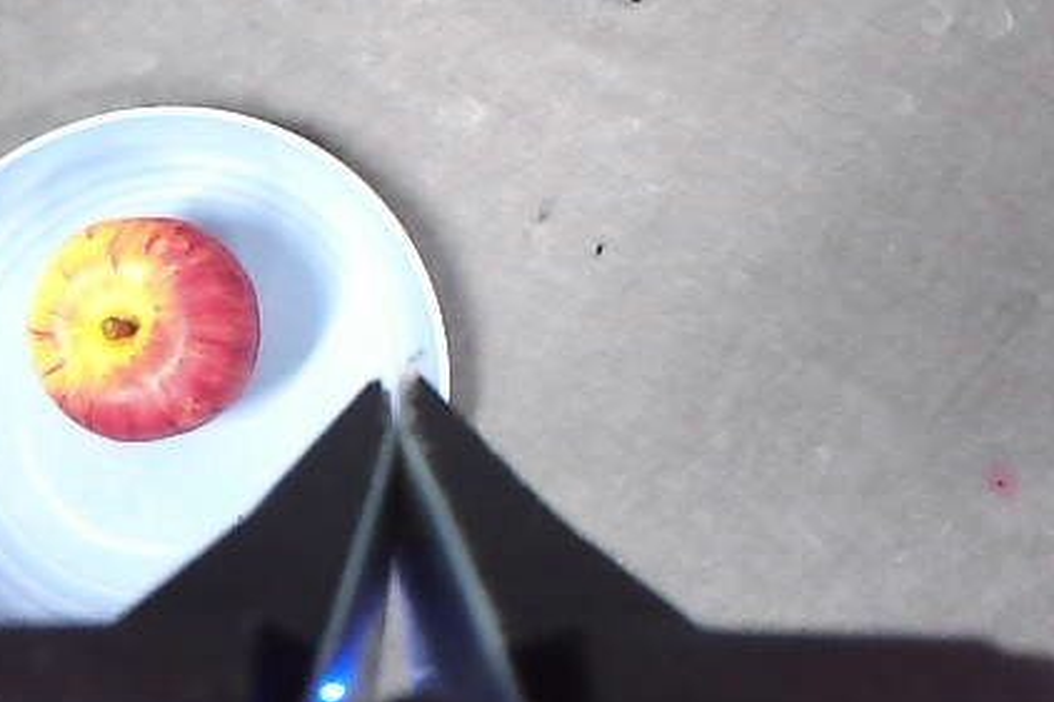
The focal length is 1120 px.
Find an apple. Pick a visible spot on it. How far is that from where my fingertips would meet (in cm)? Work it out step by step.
Where the fingertips would meet: pixel (400, 408), depth ≈ 13.4 cm
Apple: pixel (146, 308), depth ≈ 35.6 cm
Forward = object depth − fingertip depth = 35.6 − 13.4 = 22.2 cm
Right of the fingertips ≈ -8.1 cm
Down from the fingertips ≈ 1.1 cm
Distance = √(forward² + right² + down²) = √(22.2² + (-8.1)² + 1.1²) = 23.7 cm
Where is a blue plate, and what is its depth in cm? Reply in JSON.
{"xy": [13, 513], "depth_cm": 39.1}
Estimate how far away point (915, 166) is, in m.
0.426
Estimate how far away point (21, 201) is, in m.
0.421
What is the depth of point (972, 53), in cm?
43.7
